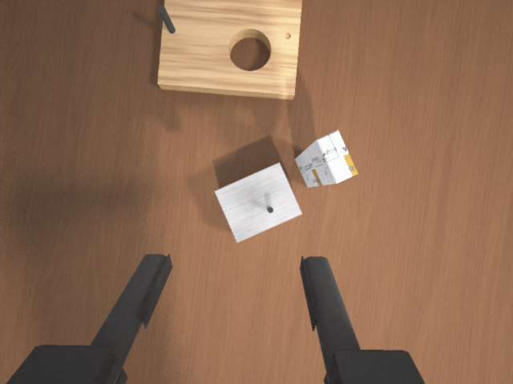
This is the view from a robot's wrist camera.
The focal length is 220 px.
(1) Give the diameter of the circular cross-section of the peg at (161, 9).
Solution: 0.7 cm
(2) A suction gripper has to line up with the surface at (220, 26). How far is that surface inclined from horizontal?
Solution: 0 degrees
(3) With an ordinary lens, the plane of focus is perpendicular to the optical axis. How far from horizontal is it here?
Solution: 1 degree
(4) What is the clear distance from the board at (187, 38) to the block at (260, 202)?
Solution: 6.7 cm
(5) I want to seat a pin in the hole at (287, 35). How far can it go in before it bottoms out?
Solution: 0.3 cm
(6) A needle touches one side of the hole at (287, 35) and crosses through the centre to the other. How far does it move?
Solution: 0.6 cm
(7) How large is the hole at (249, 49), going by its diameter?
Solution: 4.0 cm
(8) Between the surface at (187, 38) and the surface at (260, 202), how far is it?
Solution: 16.7 cm
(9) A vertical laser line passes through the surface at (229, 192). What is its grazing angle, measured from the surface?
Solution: 90 degrees
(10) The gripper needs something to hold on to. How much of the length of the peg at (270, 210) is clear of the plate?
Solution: 1.2 cm
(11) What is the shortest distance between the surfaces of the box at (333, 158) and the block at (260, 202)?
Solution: 2.0 cm
